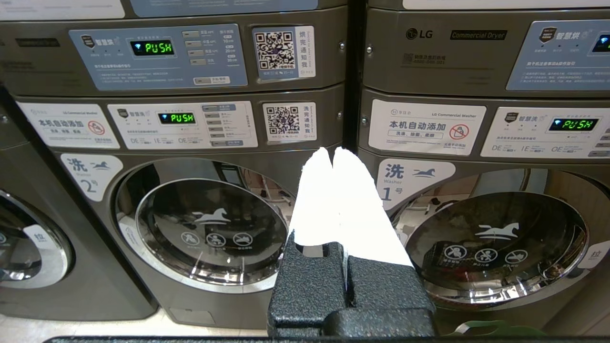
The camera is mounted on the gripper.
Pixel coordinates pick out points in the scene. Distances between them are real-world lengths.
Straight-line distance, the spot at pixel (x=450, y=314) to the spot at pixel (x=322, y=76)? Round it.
0.86 metres.

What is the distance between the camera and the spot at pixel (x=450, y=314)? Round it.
0.97 metres.

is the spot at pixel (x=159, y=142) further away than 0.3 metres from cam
Yes.

